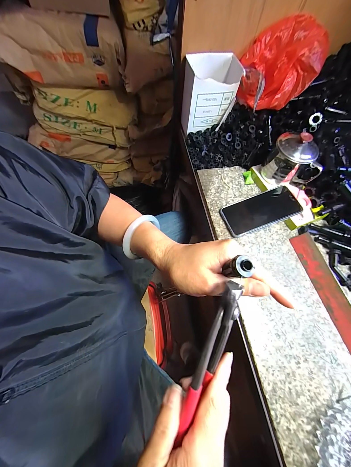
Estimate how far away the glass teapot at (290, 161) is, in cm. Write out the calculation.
Edges: (260, 168), (323, 168)
Actual size across the line of sight ≈ 13.3 cm
Apparent size = 323 − 260 = 63 px
Focal length ≈ 180 px
Distance = focal length × actual size ÷ apparent size = 180 × 13.3 ÷ 63 = 38.0 cm
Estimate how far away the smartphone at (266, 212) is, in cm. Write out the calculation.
Edges: (225, 225), (295, 198)
Actual size across the line of sight ≈ 15.8 cm
Apparent size = √((295 − 225)² + (225 − 198)²) = 75 px
Distance = focal length × actual size ÷ apparent size = 180 × 15.8 ÷ 75 = 37.9 cm
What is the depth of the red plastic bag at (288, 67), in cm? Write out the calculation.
Edges: (319, 23), (242, 101)
Actual size across the line of sight ≈ 26.0 cm
Apparent size = √((319 − 242)² + (101 − 23)²) = 110 px
Distance = focal length × actual size ÷ apparent size = 180 × 26.0 ÷ 110 = 42.5 cm
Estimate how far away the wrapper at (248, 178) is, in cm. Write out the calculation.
Edges: (246, 171), (249, 184)
Actual size across the line of sight ≈ 3.5 cm
Apparent size = √((249 − 246)² + (184 − 171)²) = 13 px
Distance = focal length × actual size ÷ apparent size = 180 × 3.5 ÷ 13 = 48.5 cm
